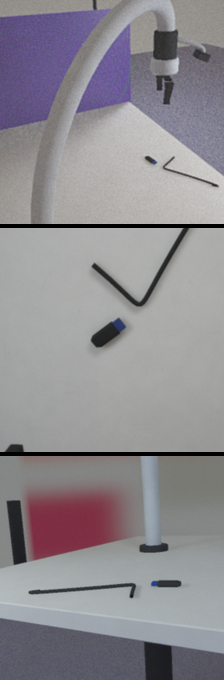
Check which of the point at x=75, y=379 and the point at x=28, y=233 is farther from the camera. I think the point at x=75, y=379.
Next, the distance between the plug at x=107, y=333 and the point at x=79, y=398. Looks like 0.120 m.
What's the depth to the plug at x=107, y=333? Close to 0.401 m.
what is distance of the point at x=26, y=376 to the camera The depth is 0.442 m.
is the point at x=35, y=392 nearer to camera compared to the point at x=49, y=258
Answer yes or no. No
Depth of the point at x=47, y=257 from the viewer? Around 0.383 m.
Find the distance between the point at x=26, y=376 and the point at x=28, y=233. Just about 0.199 m.
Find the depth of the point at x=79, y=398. 0.450 m or so.
